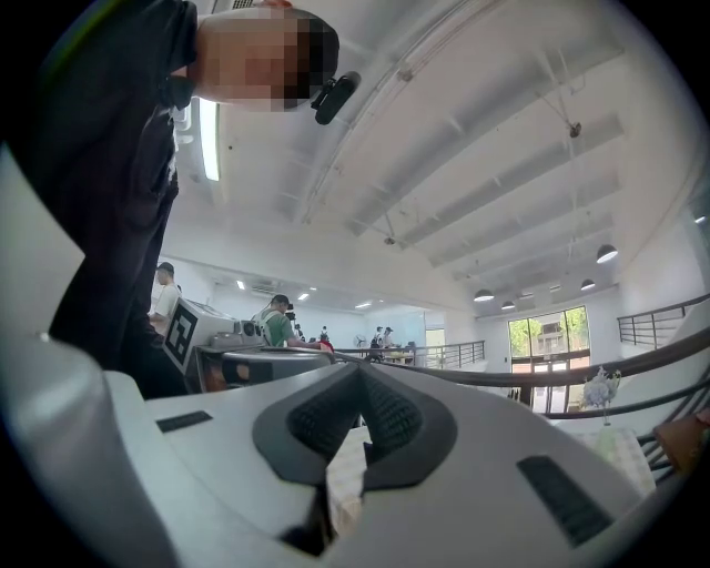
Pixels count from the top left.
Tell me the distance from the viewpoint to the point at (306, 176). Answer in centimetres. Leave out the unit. 240.8
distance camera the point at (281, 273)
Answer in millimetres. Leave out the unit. 3103
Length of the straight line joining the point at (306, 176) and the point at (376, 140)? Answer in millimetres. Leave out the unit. 1218
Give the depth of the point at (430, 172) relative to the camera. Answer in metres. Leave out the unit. 2.164
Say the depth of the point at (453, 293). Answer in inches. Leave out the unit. 214.7
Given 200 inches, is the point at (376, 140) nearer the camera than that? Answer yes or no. yes
